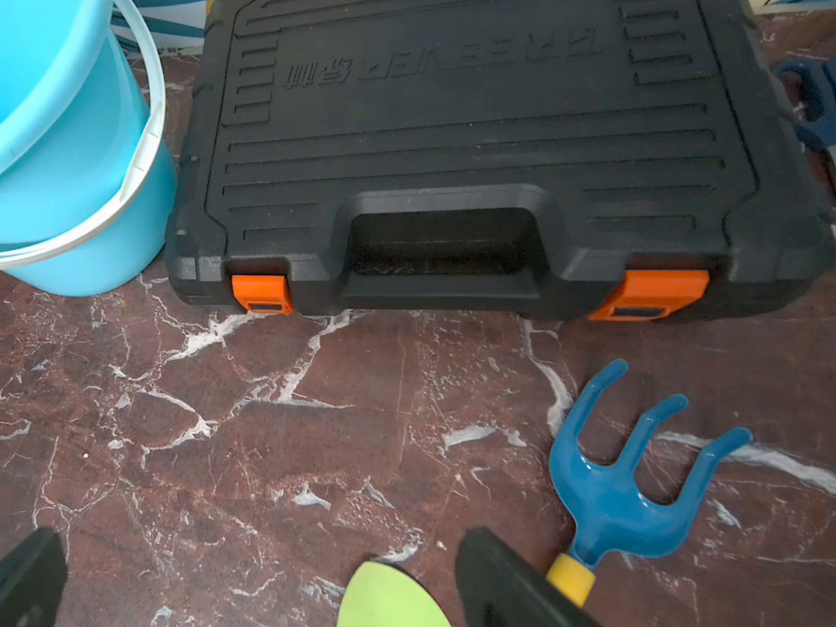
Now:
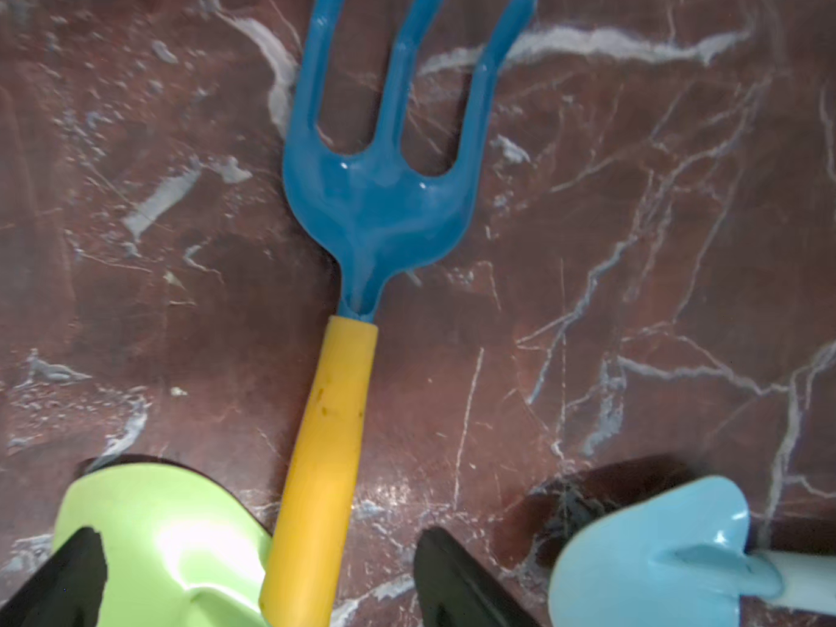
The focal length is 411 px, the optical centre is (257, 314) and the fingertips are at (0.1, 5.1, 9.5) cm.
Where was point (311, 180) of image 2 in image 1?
[565, 465]
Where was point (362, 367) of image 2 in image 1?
[578, 598]
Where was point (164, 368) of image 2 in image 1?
[437, 526]
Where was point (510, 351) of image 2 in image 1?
out of view
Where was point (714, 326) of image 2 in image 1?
out of view
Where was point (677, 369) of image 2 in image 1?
out of view
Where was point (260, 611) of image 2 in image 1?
out of view
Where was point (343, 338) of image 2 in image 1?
[568, 571]
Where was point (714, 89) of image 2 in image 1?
out of view
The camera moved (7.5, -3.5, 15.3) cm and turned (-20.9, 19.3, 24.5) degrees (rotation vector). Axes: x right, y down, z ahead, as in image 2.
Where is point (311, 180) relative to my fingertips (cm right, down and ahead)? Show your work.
Match in image 1: (565, 465)
Lens distortion: small
With the camera's turn undone = (565, 465) rotated by (20.9, -19.3, -24.5) degrees = (385, 212)
Disparity in x = 385 - 311 = 74 px
Pixels from centre = 385 - 257 = 128 px
Depth = (focal length · move right - pixels from centre · move ahead) / disparity = (411 · 7.5 - 128 · 15.3) / 74 = (3082.5 - 1958.4) / 74 = 1124.1 / 74 = 15.2 cm
Right of the camera ≈ 2.0 cm
Down from the camera ≈ -4.6 cm
Offset = (right, down, depth) - fingertips = (2.0, -4.6, 15.2) - (0.1, 5.1, 9.5) = (1.9, -9.7, 5.7) cm
Between the fingers? no
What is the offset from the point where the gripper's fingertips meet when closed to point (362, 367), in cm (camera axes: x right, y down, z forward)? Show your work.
Match in image 1: (578, 598)
Lens distortion: small, but non-square pixels can throw off triangulation
Estimated depth ≈ 14.1 cm
Right of the camera = (x - centre x) · depth / focal length = (362 - 257) · 14.1 / 411 = 3.6 cm
Down from the camera = (y - centre y) · depth / focal length = (367 - 314) · 14.1 / 411 = 1.8 cm
Offset = (right, down, depth) - fingertips = (3.6, 1.8, 14.1) - (0.1, 5.1, 9.5) = (3.5, -3.3, 4.6) cm
Between the fingers? no
